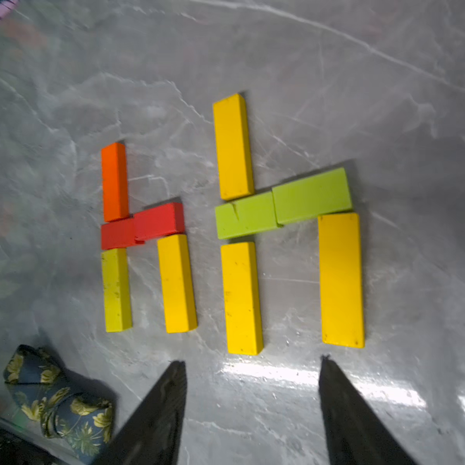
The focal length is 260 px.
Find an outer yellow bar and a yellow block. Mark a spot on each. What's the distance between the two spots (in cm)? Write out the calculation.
Outer yellow bar: pixel (174, 267), depth: about 26.4 cm
Yellow block: pixel (342, 320), depth: about 19.1 cm
Offset across the image: about 14.4 cm
Depth offset = 26.4 - 19.1 = 7.3 cm
Distance = sqrt(offset across the image^2 + depth offset^2) = sqrt(14.4^2 + 7.3^2) = 16.1 cm
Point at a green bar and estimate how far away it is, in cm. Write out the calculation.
Position in the image: (316, 196)
Opposite edges: (274, 205), (348, 188)
Apparent size = sqrt((348 - 274)^2 + (205 - 188)^2) = 76 px
Real size: about 5.8 cm
Depth = focal length * real size / apparent size = 260 * 5.8 / 76 = 19.8 cm
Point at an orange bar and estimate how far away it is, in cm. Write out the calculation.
Position in the image: (112, 154)
Opposite edges: (113, 144), (116, 219)
Apparent size = sqrt((116 - 113)^2 + (219 - 144)^2) = 75 px
Real size: about 8.8 cm
Depth = focal length * real size / apparent size = 260 * 8.8 / 75 = 30.5 cm
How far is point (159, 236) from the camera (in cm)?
28.7
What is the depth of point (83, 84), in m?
0.38
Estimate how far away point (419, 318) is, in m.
0.18
